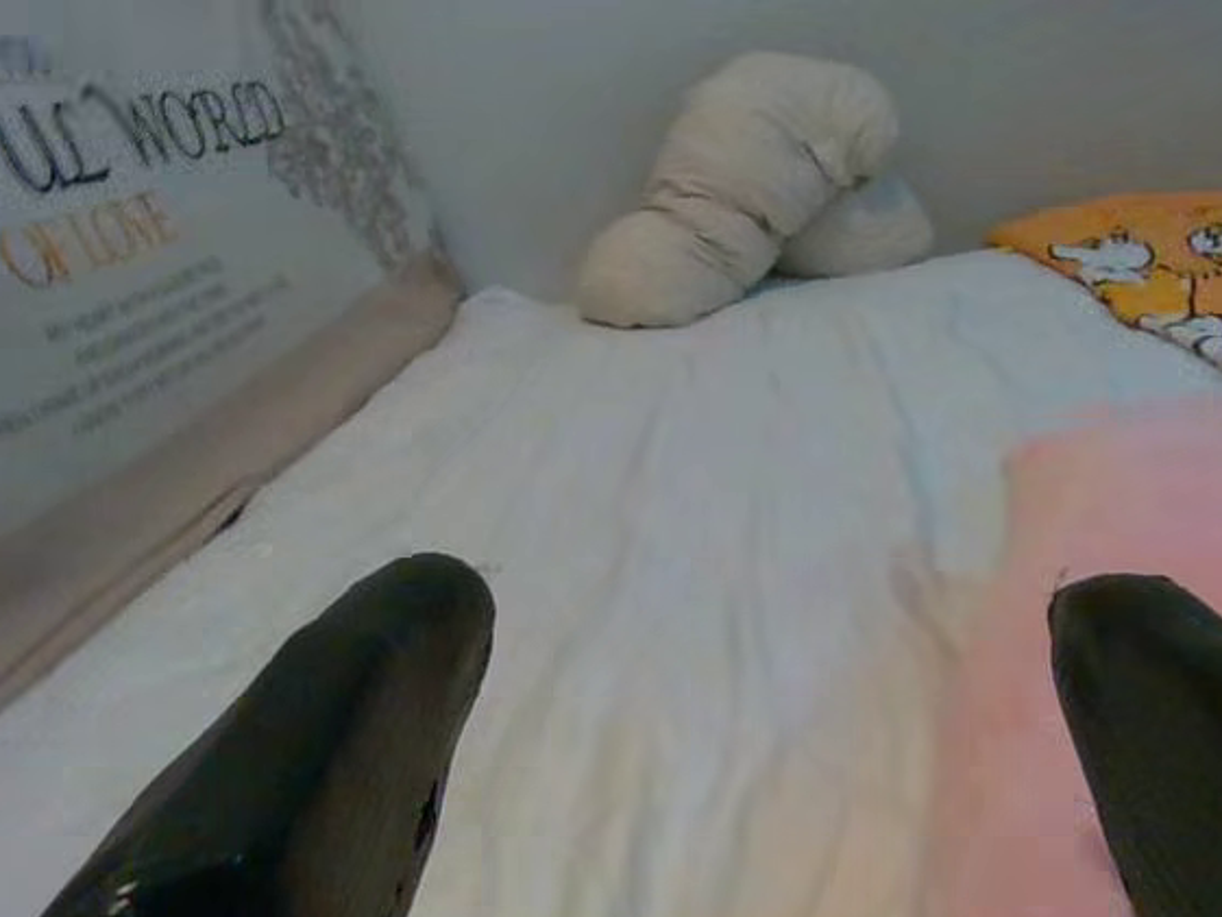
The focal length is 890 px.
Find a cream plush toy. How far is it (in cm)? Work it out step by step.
Pixel: (746, 184)
Edges: (703, 79), (758, 281)
Apparent size = √((758 − 703)² + (281 − 79)²) = 209 px
Actual size ≈ 23.8 cm
Depth = focal length × actual size ÷ apparent size = 890 × 23.8 ÷ 209 = 101.3 cm
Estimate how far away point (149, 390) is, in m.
0.676
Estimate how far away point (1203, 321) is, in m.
0.772
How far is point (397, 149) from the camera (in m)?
1.144
